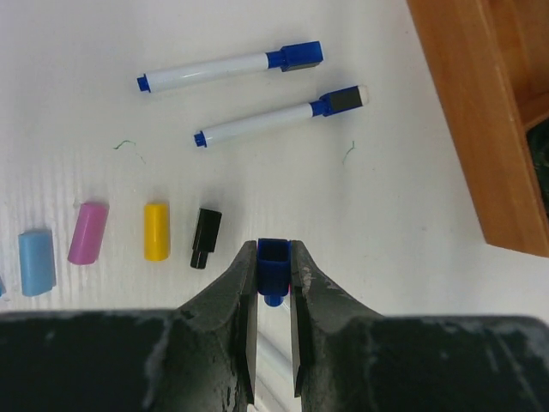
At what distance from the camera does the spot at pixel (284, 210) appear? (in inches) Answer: 8 inches, roughly.
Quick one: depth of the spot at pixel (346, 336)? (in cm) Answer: 4 centimetres, roughly.
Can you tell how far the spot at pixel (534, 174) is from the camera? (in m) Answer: I'd estimate 0.21 metres.
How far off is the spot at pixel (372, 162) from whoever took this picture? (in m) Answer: Somewhere near 0.23 metres.
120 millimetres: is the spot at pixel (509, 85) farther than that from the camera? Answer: yes
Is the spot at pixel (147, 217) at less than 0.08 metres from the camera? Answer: no
